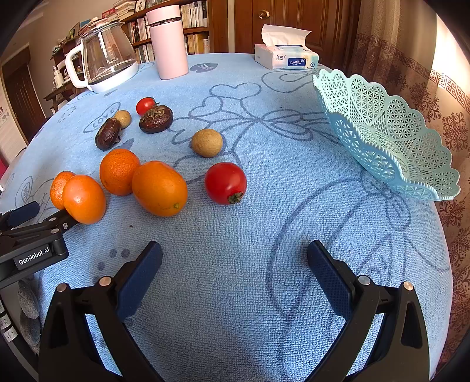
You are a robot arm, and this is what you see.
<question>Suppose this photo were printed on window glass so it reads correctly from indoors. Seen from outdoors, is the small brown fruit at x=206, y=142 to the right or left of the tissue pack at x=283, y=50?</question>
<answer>right</answer>
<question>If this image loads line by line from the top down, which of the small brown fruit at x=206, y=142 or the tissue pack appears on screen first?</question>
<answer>the tissue pack</answer>
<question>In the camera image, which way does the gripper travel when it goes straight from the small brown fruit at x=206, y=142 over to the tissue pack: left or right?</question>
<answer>right</answer>
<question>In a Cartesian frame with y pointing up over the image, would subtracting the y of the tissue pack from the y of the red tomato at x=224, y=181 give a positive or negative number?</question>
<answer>negative</answer>
